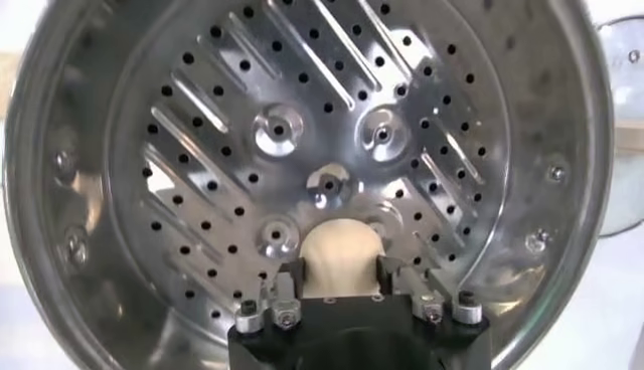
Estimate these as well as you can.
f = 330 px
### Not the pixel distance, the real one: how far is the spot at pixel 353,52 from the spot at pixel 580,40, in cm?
13.3 centimetres

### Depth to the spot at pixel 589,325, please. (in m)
0.459 metres

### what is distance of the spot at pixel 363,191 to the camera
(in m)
0.247 metres

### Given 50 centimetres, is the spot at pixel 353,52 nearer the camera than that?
Yes

